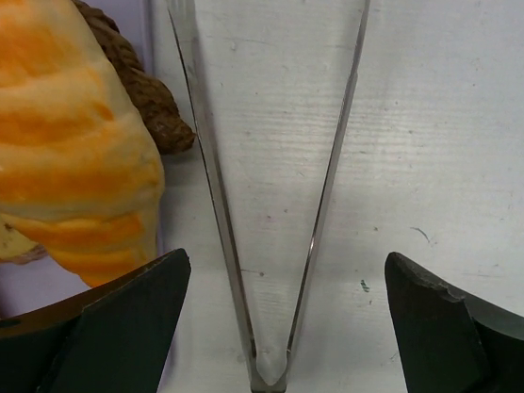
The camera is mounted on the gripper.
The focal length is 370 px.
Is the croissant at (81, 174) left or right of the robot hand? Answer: Left
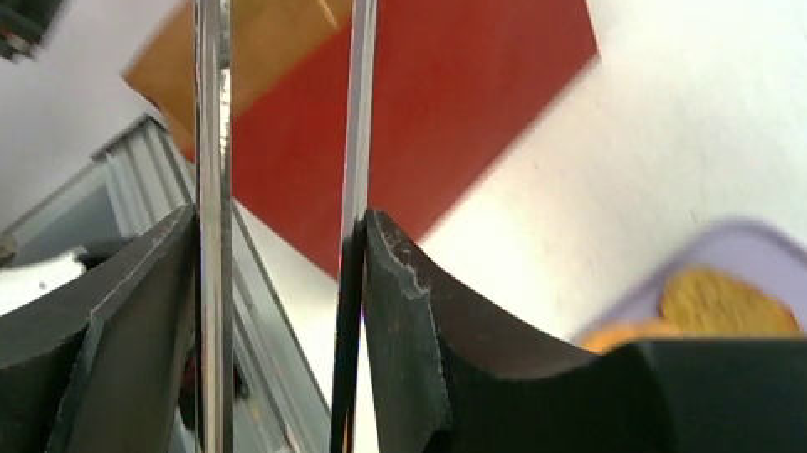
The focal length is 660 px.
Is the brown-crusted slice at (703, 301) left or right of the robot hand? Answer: Right
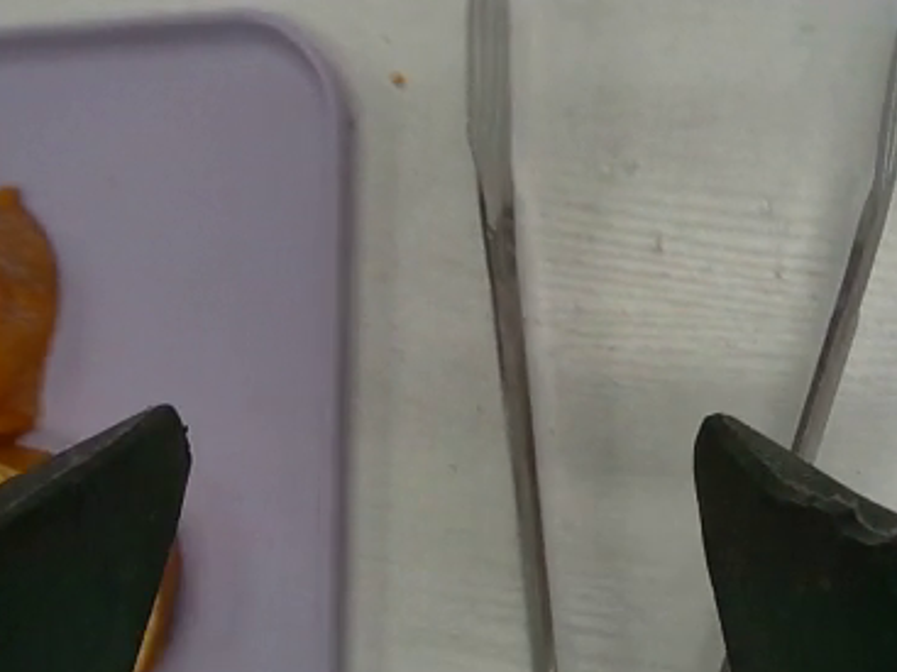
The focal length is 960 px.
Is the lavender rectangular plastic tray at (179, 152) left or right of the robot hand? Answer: Left
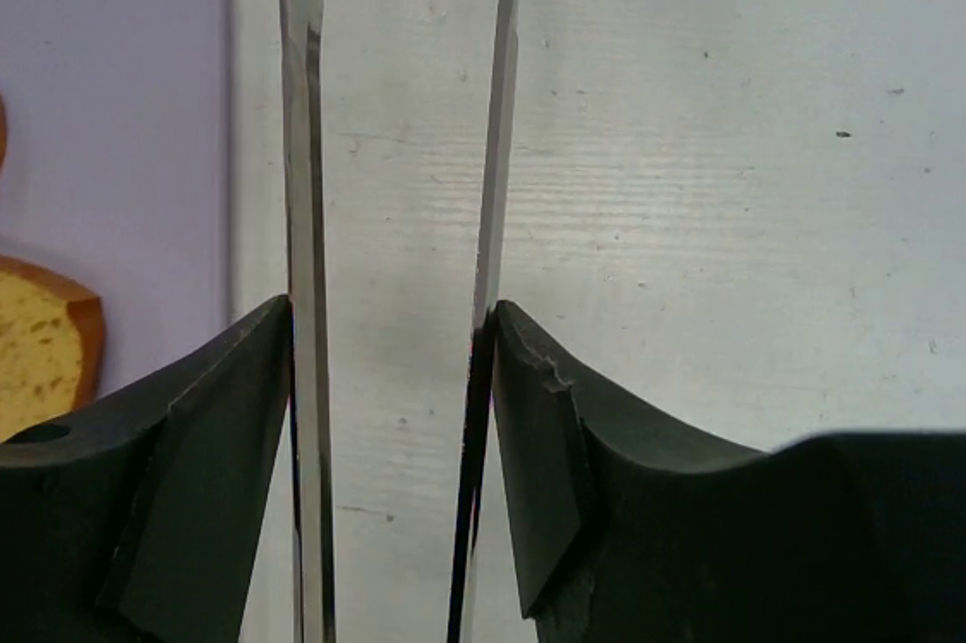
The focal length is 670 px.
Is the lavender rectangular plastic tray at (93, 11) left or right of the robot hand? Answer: Left
